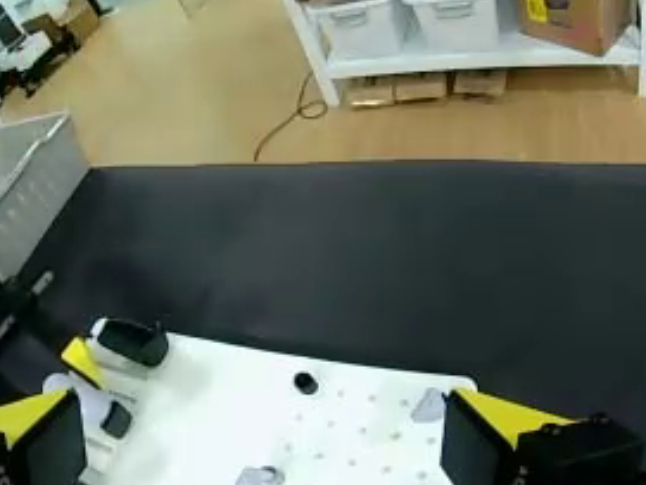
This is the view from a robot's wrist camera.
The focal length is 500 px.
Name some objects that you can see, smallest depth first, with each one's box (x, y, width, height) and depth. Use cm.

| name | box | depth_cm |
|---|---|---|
| white metal shelf | [328, 26, 313, 55] | 139.7 |
| cardboard box | [454, 69, 54, 28] | 155.8 |
| cardboard box | [394, 71, 55, 31] | 165.8 |
| cardboard box | [344, 76, 50, 31] | 173.4 |

